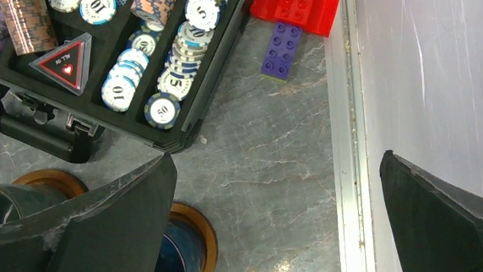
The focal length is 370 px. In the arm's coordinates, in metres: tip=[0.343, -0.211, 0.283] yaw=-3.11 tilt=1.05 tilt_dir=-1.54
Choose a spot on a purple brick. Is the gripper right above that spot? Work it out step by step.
Purple brick: pixel (281, 51)
Spot straight below the gripper: (280, 175)
Gap right in the picture: about 0.000 m
Gap up in the picture: about 0.141 m
Picture right, in the arm's axes = (cos(yaw), sin(yaw)) = (cos(-3.11), sin(-3.11)) = (-1.000, -0.032)
Picture up, in the arm's axes = (-sin(yaw), cos(yaw)) = (0.032, -1.000)
Move = gap right * picture right + gap up * picture up = 0.000 * (-1.000, -0.032) + 0.141 * (0.032, -1.000) = (0.005, -0.141) m
New position = tip + move = (0.343, -0.211) + (0.005, -0.141) = (0.348, -0.352) m
Distance to move = sqrt(0.005^2 + (-0.141)^2) = 0.141 m
Lined up (within 0.02 m)? 0.141 >= 0.02, so no
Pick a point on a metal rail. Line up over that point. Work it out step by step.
Metal rail: pixel (347, 128)
Spot straight below the gripper: (280, 175)
Gap right in the picture: about 0.078 m
Gap up in the picture: about 0.054 m
Picture right, in the arm's axes = (cos(yaw), sin(yaw)) = (cos(-3.11), sin(-3.11)) = (-1.000, -0.032)
Picture up, in the arm's axes = (-sin(yaw), cos(yaw)) = (0.032, -1.000)
Move = gap right * picture right + gap up * picture up = 0.078 * (-1.000, -0.032) + 0.054 * (0.032, -1.000) = (-0.076, -0.056) m
New position = tip + move = (0.343, -0.211) + (-0.076, -0.056) = (0.267, -0.267) m
Distance to move = sqrt((-0.076)^2 + (-0.056)^2) = 0.094 m
Already lined up (within 0.02 m)? 0.094 >= 0.02, so no
